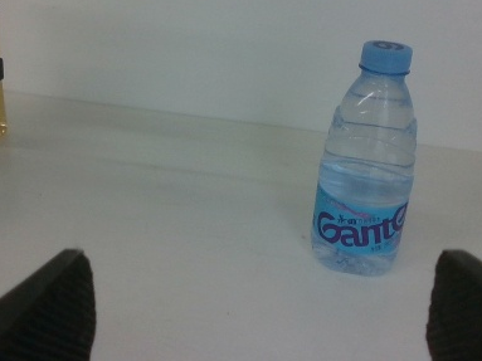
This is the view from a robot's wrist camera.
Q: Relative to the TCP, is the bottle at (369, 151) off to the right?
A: yes
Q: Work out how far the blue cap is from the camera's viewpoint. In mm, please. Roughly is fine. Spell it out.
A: three hundred forty-nine millimetres
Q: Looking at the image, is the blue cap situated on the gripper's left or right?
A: right
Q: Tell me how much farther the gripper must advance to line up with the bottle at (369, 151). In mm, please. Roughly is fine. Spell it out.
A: two hundred forty-five millimetres
